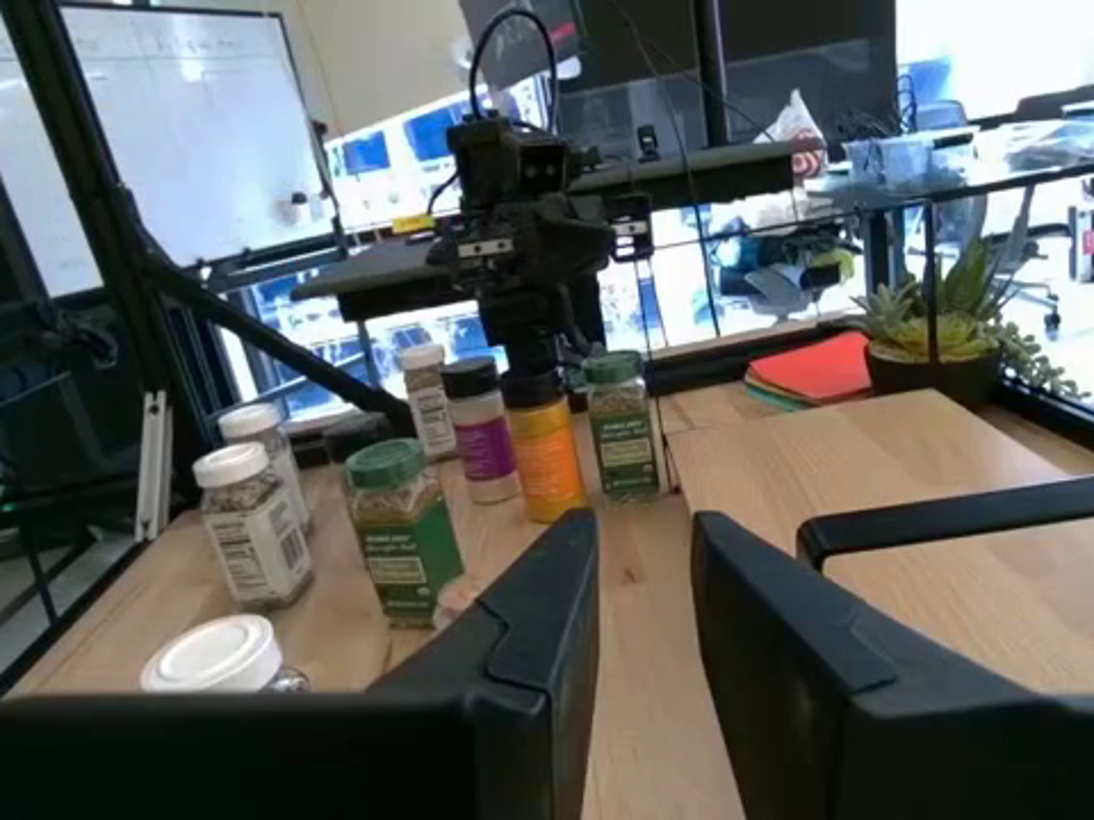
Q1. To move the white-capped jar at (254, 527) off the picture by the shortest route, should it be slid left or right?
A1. left

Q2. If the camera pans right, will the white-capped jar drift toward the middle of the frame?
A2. no

